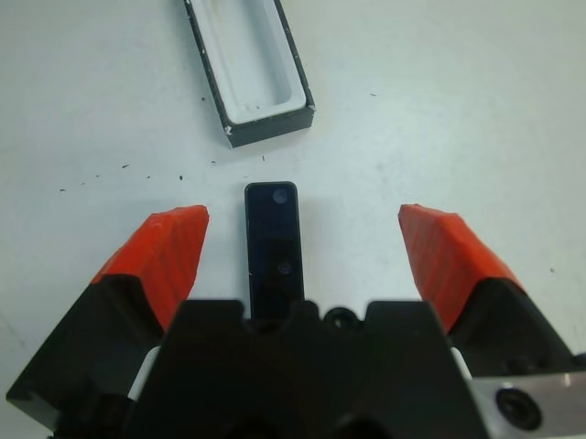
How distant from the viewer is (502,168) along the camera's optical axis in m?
0.163

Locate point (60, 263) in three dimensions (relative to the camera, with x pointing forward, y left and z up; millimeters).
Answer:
(142, 127, -14)

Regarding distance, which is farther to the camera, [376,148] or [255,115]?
[376,148]

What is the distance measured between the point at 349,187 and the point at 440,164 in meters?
0.056

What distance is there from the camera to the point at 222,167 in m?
0.151

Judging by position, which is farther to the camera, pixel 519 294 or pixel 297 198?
pixel 297 198

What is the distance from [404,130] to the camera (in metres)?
0.160

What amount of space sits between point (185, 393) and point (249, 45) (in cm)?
17.4

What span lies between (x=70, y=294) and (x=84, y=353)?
10.7 cm

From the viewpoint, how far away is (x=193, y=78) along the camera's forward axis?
0.153 metres

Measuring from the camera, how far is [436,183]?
159mm

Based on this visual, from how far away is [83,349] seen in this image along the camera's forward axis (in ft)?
0.200

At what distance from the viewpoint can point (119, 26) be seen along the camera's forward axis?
0.151 metres

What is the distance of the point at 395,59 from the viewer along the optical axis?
16.1cm

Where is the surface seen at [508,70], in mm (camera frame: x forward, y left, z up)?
(166, -128, 103)

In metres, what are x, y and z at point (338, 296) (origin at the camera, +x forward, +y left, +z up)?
(0.152, -0.020, -0.033)

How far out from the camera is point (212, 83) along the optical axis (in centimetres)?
13.4

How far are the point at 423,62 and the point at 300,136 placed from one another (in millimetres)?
88

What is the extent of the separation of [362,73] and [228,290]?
0.146m

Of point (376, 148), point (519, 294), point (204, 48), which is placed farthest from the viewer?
point (376, 148)

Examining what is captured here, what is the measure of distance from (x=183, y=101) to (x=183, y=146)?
26 millimetres

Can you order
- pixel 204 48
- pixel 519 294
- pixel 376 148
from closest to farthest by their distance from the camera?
pixel 519 294, pixel 204 48, pixel 376 148

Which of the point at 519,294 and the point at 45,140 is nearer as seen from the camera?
the point at 519,294
